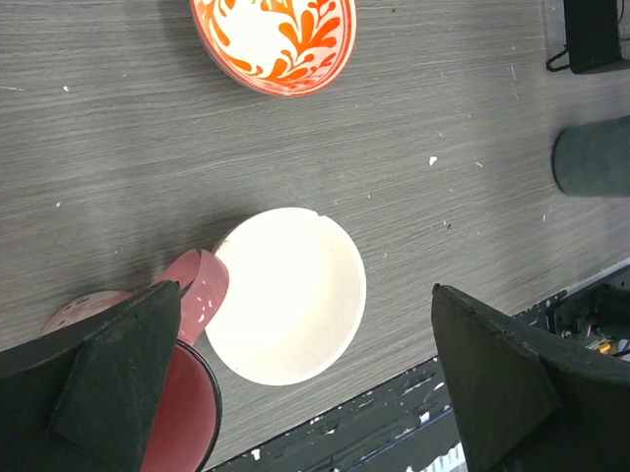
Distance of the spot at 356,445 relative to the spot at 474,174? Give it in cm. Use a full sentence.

Measured in 3D, the distance from the spot at 474,174 to the spot at 356,445 is 28.9 cm.

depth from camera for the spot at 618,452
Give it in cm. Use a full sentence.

Measured from the camera, the spot at 618,452 is 6.1 cm away.

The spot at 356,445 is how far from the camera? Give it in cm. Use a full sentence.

Measured from the camera, the spot at 356,445 is 38.4 cm away.

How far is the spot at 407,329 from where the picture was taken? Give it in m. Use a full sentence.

The spot at 407,329 sits 0.406 m from the camera.

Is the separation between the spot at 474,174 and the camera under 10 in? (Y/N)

N.

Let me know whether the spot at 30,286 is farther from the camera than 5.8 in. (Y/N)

Y.

